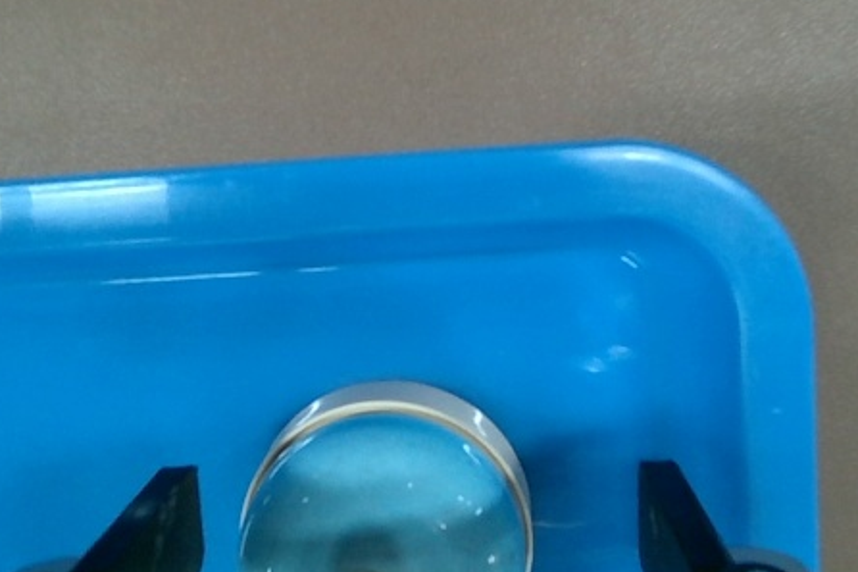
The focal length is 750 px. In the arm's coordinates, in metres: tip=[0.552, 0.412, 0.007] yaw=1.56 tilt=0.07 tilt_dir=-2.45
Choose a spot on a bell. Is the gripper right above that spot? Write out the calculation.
Bell: pixel (389, 522)
Spot straight below the gripper: (419, 476)
Offset right in the image ~ -0.002 m
Offset up in the image ~ 0.002 m
Image right, in the arm's axes = (cos(yaw), sin(yaw)) = (cos(1.56), sin(1.56)) = (0.011, 1.000)
Image up, in the arm's axes = (-sin(yaw), cos(yaw)) = (-1.000, 0.011)
Move = offset right * image right + offset up * image up = -0.002 * (0.011, 1.000) + 0.002 * (-1.000, 0.011) = (-0.002, -0.002) m
Goal = tip + move = (0.552, 0.412) + (-0.002, -0.002) = (0.550, 0.410) m
Length of the move = sqrt((-0.002)**2 + (-0.002)**2) = 0.003 m
Lined up (within 0.02 m)? 0.003 < 0.02, so yes
